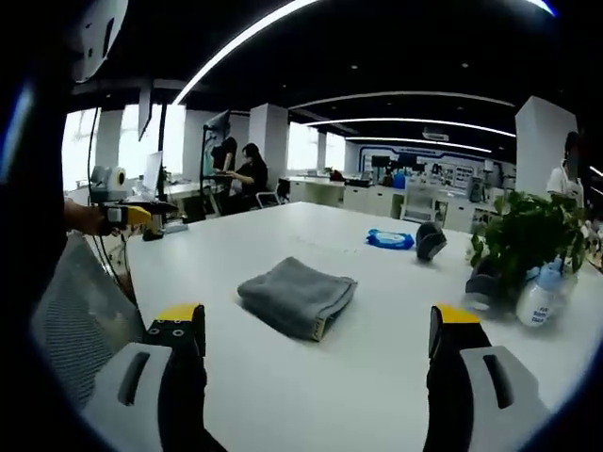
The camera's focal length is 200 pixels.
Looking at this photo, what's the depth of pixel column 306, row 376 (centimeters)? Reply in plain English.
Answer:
From where the picture was taken, pixel column 306, row 376 is about 20.9 centimeters away.
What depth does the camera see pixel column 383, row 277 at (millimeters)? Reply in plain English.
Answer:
The camera is separated from pixel column 383, row 277 by 478 millimeters.
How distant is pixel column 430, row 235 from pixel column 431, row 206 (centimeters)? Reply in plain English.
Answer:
A string stretched from pixel column 431, row 206 to pixel column 430, row 235 would measure 225.2 centimeters.
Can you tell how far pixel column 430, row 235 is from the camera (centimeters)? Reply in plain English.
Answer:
In this image, the depth of pixel column 430, row 235 is roughly 52.4 centimeters.
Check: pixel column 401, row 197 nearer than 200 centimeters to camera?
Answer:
no
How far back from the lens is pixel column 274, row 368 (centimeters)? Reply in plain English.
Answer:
Pixel column 274, row 368 sits 21.8 centimeters from the camera.
